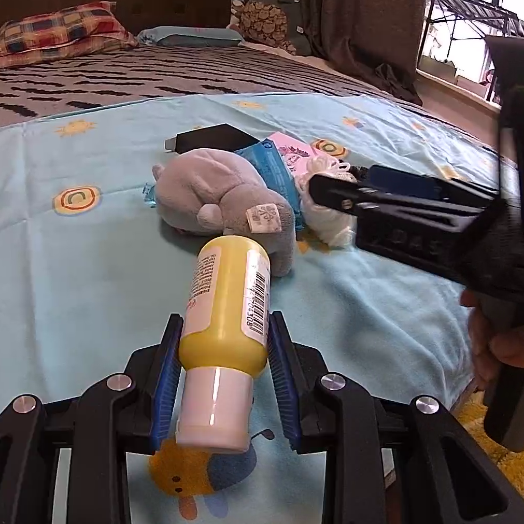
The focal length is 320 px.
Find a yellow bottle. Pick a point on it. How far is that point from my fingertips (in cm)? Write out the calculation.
Where the fingertips would meet: at (226, 325), depth ≈ 13.1 cm
Yellow bottle: at (222, 351), depth ≈ 9.3 cm
Ahead = object depth - fingertip depth = 9.3 - 13.1 = -3.8 cm
Right of the fingertips ≈ -0.1 cm
Down from the fingertips ≈ -0.2 cm
Total distance = √(ahead² + right² + down²) = √((-3.8)² + (-0.1)² + (-0.2)²) = 3.8 cm
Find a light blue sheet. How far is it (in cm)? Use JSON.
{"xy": [58, 295], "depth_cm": 17.0}
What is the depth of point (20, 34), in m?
0.96
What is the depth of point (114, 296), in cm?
17.6
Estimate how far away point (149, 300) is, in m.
0.18
